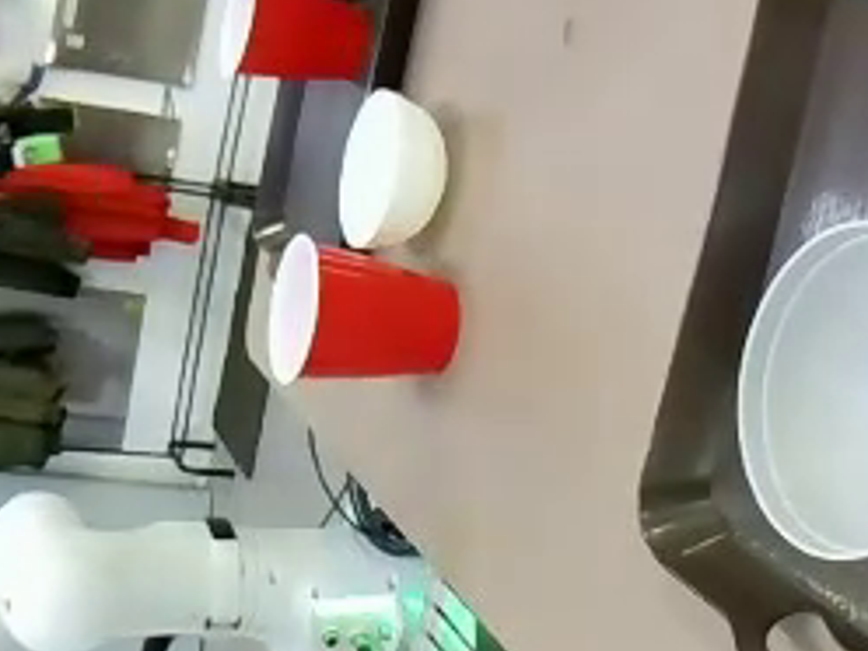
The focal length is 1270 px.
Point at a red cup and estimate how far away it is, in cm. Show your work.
Position in the image: (348, 320)
Edges: (271, 309), (460, 309)
Span in the image = 460 − 271 = 189 px
True span ≈ 12.7 cm
Distance from the camera = focal length × true span ÷ span in the image = 1270 × 12.7 ÷ 189 = 85.3 cm
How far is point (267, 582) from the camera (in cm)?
118.9
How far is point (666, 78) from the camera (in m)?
0.62
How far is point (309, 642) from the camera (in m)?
1.20
